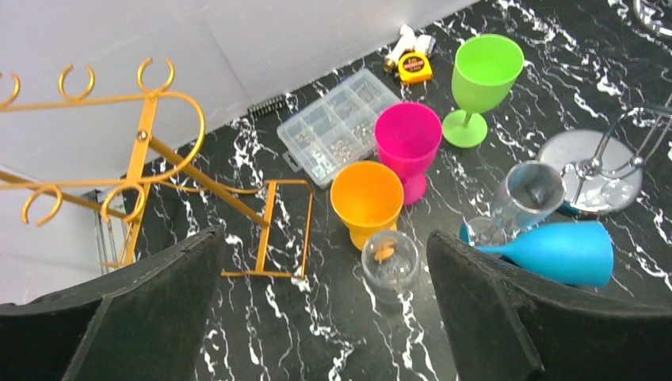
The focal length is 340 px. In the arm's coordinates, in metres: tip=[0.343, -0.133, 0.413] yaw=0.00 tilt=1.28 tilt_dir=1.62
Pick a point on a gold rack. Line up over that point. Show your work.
Gold rack: pixel (142, 134)
Where the gripper would land: (367, 309)
Error right in the image ~ -0.155 m
Error up in the image ~ 0.104 m
Image right, in the arm's axes = (cos(yaw), sin(yaw)) = (cos(0.00), sin(0.00)) = (1.000, 0.000)
Image up, in the arm's axes = (-sin(yaw), cos(yaw)) = (0.000, 1.000)
Move = error right * image right + error up * image up = -0.155 * (1.000, 0.000) + 0.104 * (0.000, 1.000) = (-0.155, 0.104) m
New position = tip + move = (0.343, -0.133) + (-0.155, 0.104) = (0.188, -0.029) m
Distance to move = sqrt((-0.155)**2 + 0.104**2) = 0.187 m
Lined up already (within 0.02 m)? 0.187 >= 0.02, so no
